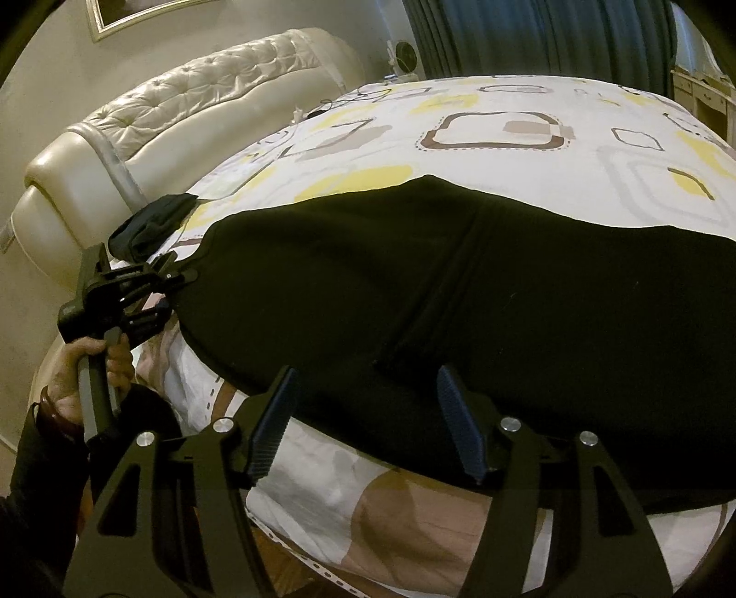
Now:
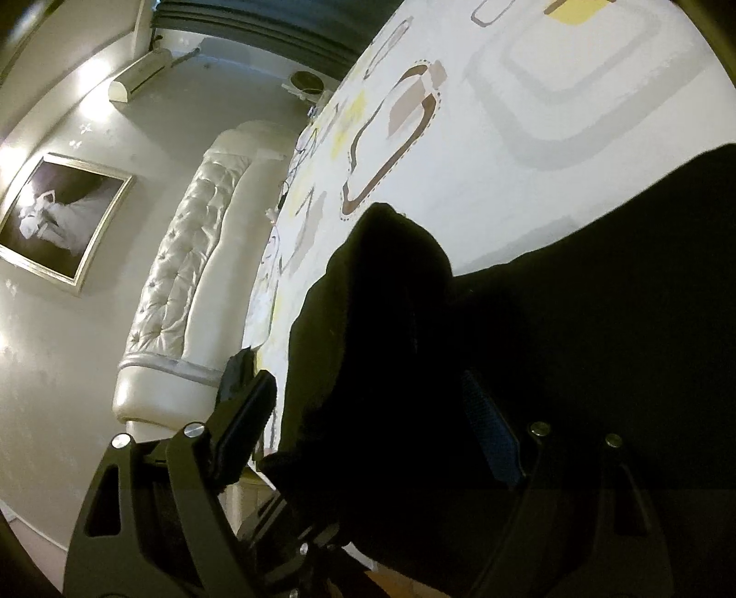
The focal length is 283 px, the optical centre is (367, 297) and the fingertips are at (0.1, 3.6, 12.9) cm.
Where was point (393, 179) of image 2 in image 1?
[500, 155]
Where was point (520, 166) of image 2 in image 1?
[629, 213]
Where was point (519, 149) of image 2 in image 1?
[630, 207]
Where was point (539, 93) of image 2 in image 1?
[646, 192]
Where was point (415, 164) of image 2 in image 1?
[530, 160]
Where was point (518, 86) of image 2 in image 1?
[636, 182]
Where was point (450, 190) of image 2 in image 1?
[564, 186]
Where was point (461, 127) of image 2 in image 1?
[583, 167]
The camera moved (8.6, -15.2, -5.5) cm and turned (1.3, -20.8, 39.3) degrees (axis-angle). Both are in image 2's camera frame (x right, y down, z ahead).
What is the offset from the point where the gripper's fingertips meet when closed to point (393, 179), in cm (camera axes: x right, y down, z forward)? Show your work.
Match in image 1: (500, 155)
Lens distortion: too large to triangulate
Depth by eye ~ 31.7 cm
Right of the camera ~ 3.1 cm
Down from the camera ~ -14.1 cm
Offset = (right, down, depth) - fingertips = (3.1, -14.1, 31.7) - (0.1, 3.6, 12.9) = (3.0, -17.7, 18.8) cm
If I closed now, would that point be between the fingertips? no
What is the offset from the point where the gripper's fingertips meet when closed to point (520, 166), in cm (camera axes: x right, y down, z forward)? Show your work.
Match in image 1: (629, 213)
Lens distortion: too large to triangulate
Depth by eye ~ 15.2 cm
Right of the camera ~ 10.1 cm
Down from the camera ~ -8.6 cm
Offset = (right, down, depth) - fingertips = (10.1, -8.6, 15.2) - (0.1, 3.6, 12.9) = (10.0, -12.2, 2.3) cm
If I closed now, would that point be between the fingertips? no
